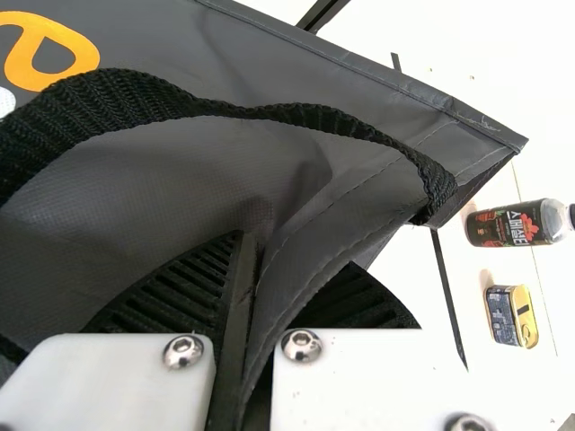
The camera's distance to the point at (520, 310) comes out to 56 centimetres.
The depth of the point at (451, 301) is 54 centimetres.
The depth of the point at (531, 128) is 68 centimetres.
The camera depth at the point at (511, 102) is 70 centimetres.
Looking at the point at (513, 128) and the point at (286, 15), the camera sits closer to the point at (286, 15).
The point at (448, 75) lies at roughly 64 centimetres from the camera.
